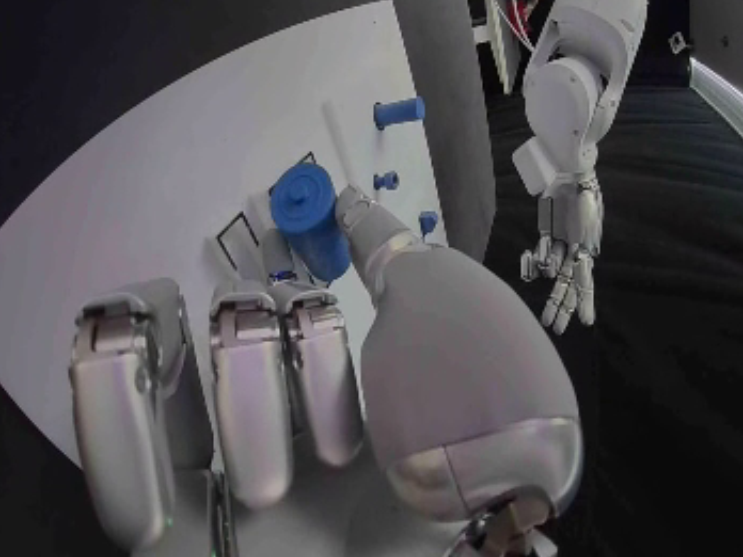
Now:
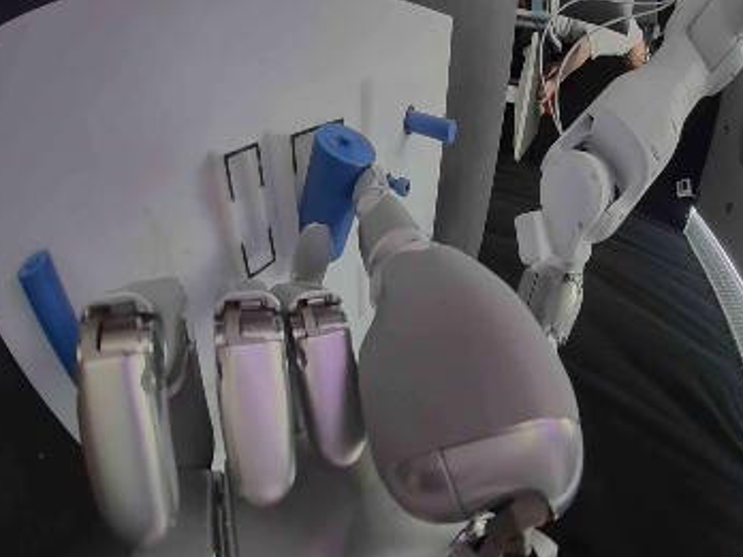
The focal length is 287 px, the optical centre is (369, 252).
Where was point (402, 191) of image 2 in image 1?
[391, 184]
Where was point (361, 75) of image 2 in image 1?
[319, 101]
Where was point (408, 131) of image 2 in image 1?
[381, 126]
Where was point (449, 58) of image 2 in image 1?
[401, 37]
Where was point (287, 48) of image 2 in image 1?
[242, 115]
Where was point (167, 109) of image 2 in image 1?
[158, 222]
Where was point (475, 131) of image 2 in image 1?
[452, 89]
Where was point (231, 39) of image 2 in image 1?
[192, 136]
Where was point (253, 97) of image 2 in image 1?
[226, 174]
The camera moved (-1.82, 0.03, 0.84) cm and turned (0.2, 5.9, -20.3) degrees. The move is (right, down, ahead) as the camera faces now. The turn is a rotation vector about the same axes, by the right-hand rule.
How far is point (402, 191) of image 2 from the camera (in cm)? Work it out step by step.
In image 1: (391, 184)
Lens distortion: too large to triangulate
Depth: about 23.3 cm
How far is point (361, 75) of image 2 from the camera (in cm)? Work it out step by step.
In image 1: (319, 101)
Lens distortion: too large to triangulate
Depth: about 18.8 cm
